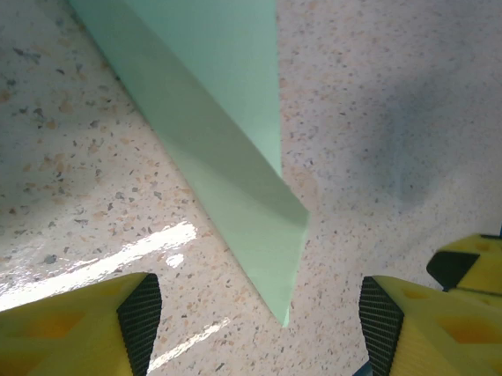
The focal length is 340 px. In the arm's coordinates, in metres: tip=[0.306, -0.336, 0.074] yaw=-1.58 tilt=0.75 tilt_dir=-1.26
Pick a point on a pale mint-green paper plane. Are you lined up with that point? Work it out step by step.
Pale mint-green paper plane: at (181, 24)
Spot straight below the gripper: (158, 219)
Offset right in the picture: about 0.014 m
Offset up in the picture: about 0.075 m
Picture right, in the arm's axes = (cos(yaw), sin(yaw)) = (cos(-1.58), sin(-1.58)) = (-0.009, -1.000)
Picture up, in the arm's axes = (-sin(yaw), cos(yaw)) = (1.000, -0.009)
Move = offset right * picture right + offset up * picture up = 0.014 * (-0.009, -1.000) + 0.075 * (1.000, -0.009) = (0.075, -0.015) m
Goal = tip + move = (0.306, -0.336) + (0.075, -0.015) = (0.381, -0.351) m
Length of the move = sqrt(0.075^2 + (-0.015)^2) = 0.076 m
Lined up (within 0.02 m)? 0.076 >= 0.02, so no
